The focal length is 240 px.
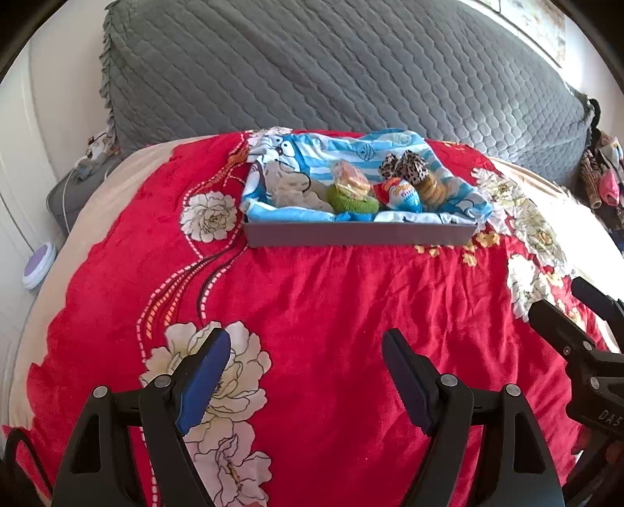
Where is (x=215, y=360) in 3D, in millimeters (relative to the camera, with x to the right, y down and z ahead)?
(-41, 41, 95)

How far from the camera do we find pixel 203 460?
0.128 m

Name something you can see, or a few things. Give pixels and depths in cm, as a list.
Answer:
- grey quilted headboard (332, 70): 46.4 cm
- shallow grey box (359, 235): 27.0 cm
- red-and-blue egg toy (400, 193): 28.0 cm
- orange packet (351, 195): 27.0 cm

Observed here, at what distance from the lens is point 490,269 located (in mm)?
250

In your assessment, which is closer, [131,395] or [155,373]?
[131,395]

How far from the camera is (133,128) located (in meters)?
0.490

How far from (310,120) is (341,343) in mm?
581

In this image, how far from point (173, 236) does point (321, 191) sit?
200 mm

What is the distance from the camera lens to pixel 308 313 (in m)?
0.227

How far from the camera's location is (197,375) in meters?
0.076

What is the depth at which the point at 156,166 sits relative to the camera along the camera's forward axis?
1.390 feet

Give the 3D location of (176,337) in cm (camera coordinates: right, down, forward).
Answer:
(-12.6, 6.7, 19.9)

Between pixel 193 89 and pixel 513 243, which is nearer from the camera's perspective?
pixel 513 243

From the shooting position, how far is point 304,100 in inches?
20.45

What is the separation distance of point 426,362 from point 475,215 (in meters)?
0.261

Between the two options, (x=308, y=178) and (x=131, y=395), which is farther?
(x=308, y=178)

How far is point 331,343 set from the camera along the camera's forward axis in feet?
0.674

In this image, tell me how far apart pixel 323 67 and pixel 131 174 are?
53.6 centimetres
